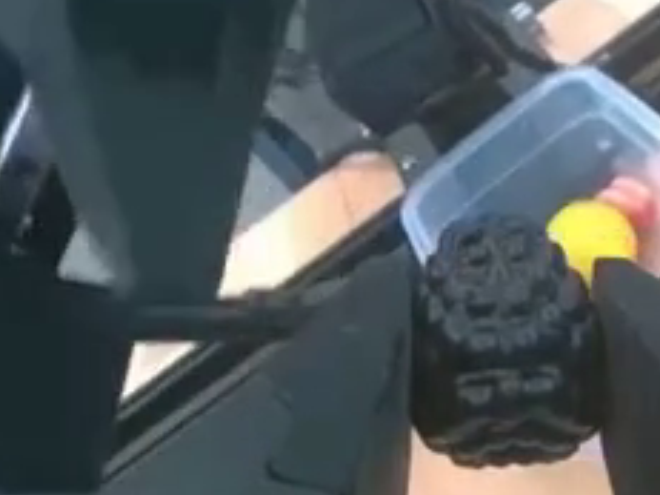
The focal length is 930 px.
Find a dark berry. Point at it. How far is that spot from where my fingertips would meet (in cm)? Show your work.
Where the fingertips would meet: at (524, 306), depth ≈ 10.9 cm
Dark berry: at (501, 339), depth ≈ 9.1 cm
Forward = object depth - fingertip depth = 9.1 - 10.9 = -1.8 cm
Right of the fingertips ≈ -0.4 cm
Down from the fingertips ≈ 0.0 cm
Distance = √(forward² + right² + down²) = √((-1.8)² + (-0.4)² + 0.0²) = 1.8 cm
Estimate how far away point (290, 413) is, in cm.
6.7
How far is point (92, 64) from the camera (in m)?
0.13
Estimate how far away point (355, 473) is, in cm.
6.5
